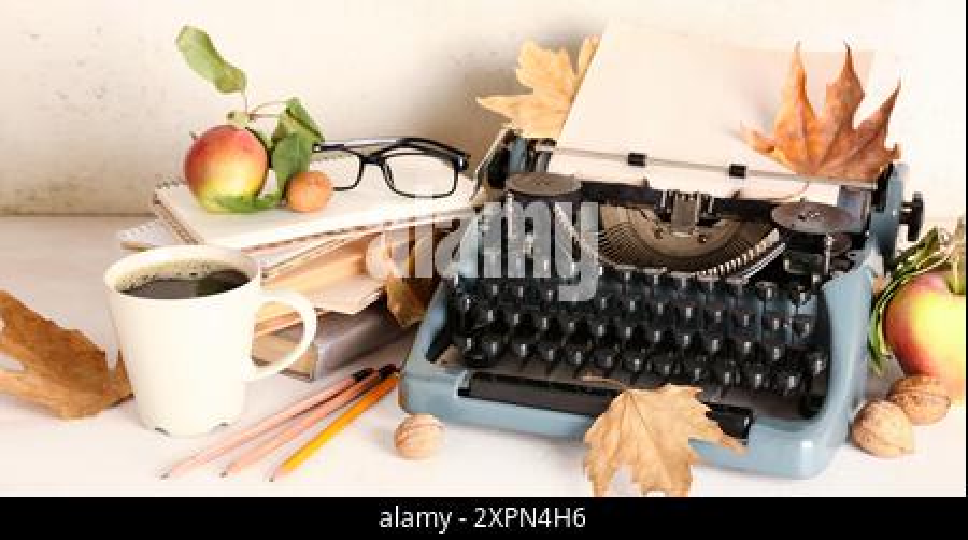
the point at 405,323 distance to camera: 1.35m
the vintage typewriter camera range: 1.26m
the typewriter keyboard observed depth: 1.27m
depth reading for the white coffee mug: 1.20m
the vintage typewriter at pixel 659,310 → the white coffee mug at pixel 194,340 length: 0.28m
camera-to-white paper distance: 1.41m
the eyeglasses depth from viewpoint: 1.44m
the pencil at pixel 265,424 distance from viewpoint: 1.23m
